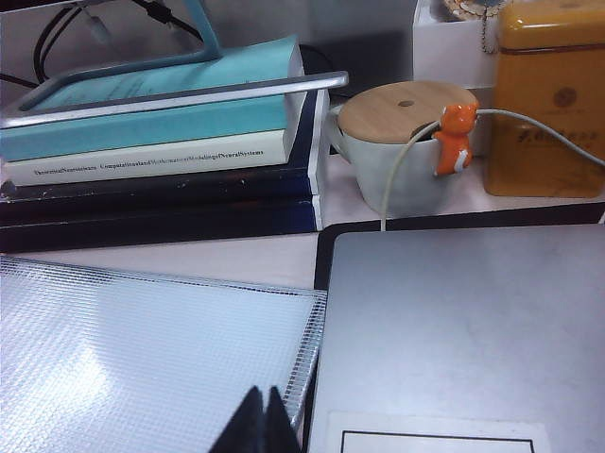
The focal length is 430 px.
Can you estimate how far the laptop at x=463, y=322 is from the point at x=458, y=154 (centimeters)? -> Roughly 11.9 cm.
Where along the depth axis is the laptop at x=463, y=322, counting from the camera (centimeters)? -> I'd say 23.0 cm.
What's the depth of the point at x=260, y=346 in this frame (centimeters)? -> Maybe 26.1 cm.
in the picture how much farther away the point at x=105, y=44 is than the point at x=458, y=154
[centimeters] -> 21.5 cm farther.
